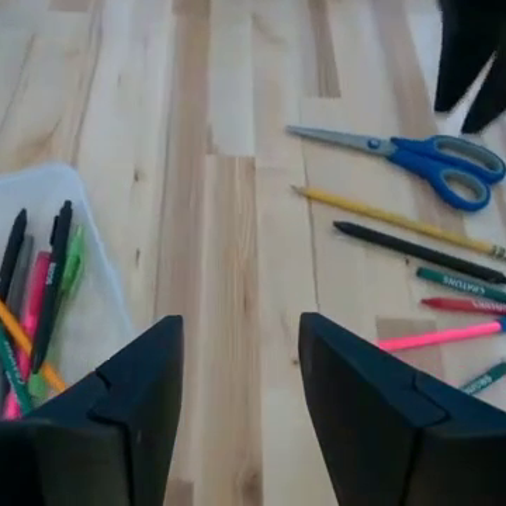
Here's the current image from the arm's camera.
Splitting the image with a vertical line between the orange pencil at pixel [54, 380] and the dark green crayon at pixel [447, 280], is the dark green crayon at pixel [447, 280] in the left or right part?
Right
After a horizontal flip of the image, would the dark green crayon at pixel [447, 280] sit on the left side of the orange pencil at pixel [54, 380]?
Yes
